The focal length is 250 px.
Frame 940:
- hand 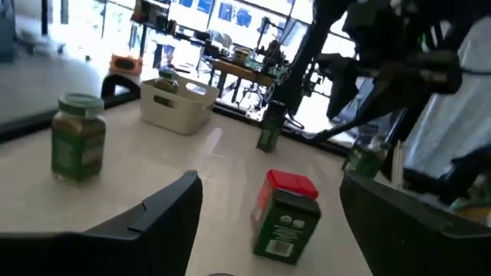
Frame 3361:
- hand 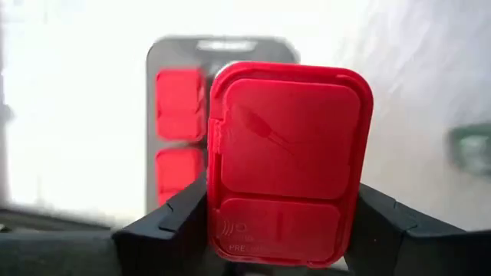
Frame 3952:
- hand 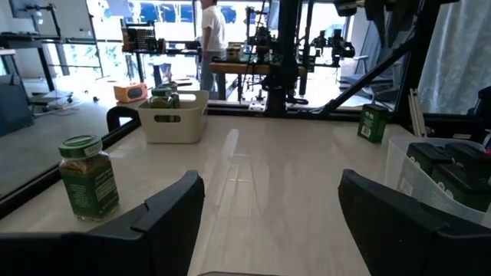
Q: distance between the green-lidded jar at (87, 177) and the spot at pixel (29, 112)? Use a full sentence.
Measured point to point, the green-lidded jar at (87, 177) and the spot at pixel (29, 112) are 3387 millimetres apart.
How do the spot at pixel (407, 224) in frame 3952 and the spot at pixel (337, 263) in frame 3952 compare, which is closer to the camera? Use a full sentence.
Looking at the spot at pixel (407, 224) in frame 3952 and the spot at pixel (337, 263) in frame 3952, the camera sits closer to the spot at pixel (407, 224) in frame 3952.
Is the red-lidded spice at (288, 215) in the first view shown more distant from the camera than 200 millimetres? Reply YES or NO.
YES
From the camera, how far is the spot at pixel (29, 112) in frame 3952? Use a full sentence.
Seen from the camera, the spot at pixel (29, 112) in frame 3952 lies at a depth of 2789 millimetres.
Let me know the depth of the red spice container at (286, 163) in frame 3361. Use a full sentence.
The red spice container at (286, 163) in frame 3361 is at a depth of 74 millimetres.
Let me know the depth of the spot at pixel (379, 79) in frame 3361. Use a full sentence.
From the look of it, the spot at pixel (379, 79) in frame 3361 is 280 millimetres from the camera.
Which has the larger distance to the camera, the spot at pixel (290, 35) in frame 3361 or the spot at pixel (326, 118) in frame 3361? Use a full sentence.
Of the spot at pixel (290, 35) in frame 3361 and the spot at pixel (326, 118) in frame 3361, the camera is farther from the spot at pixel (290, 35) in frame 3361.
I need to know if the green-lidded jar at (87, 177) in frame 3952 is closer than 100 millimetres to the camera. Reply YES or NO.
NO
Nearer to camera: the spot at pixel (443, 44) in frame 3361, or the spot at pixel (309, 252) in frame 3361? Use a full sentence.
The nearer to the camera, of the spot at pixel (443, 44) in frame 3361 and the spot at pixel (309, 252) in frame 3361, is the spot at pixel (309, 252) in frame 3361.
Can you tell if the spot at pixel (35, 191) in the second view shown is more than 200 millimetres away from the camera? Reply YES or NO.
YES
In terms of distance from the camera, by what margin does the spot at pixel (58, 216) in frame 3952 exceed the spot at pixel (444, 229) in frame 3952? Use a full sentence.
The difference in camera distance, the spot at pixel (58, 216) in frame 3952 minus the spot at pixel (444, 229) in frame 3952, is 290 millimetres.
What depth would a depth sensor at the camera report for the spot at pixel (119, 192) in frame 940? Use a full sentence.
Along the camera's viewing axis, the spot at pixel (119, 192) in frame 940 is 371 millimetres out.
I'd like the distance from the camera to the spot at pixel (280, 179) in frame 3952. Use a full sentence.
In camera coordinates, the spot at pixel (280, 179) in frame 3952 has a depth of 455 millimetres.
